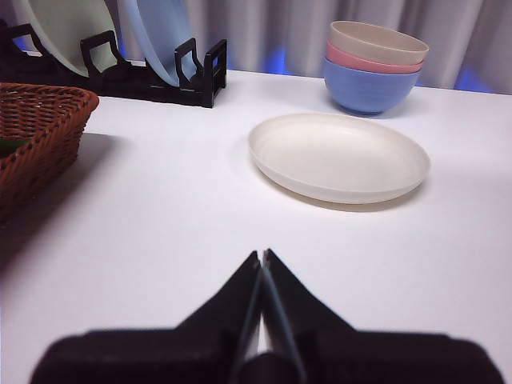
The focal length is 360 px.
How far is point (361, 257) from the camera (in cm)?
29.3
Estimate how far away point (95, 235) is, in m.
0.29
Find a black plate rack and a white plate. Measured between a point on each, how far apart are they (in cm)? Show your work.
Black plate rack: pixel (126, 80), depth ≈ 57.2 cm
White plate: pixel (330, 158), depth ≈ 43.0 cm
Difference in the image plane ≈ 32.4 cm
Depth difference = 57.2 − 43.0 = 14.2 cm
Straight-line distance = √(difference in the image plane² + depth difference²) = √(32.4² + 14.2²) = 35.4 cm
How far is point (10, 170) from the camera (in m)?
0.25
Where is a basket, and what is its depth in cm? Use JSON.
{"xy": [45, 116], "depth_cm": 38.5}
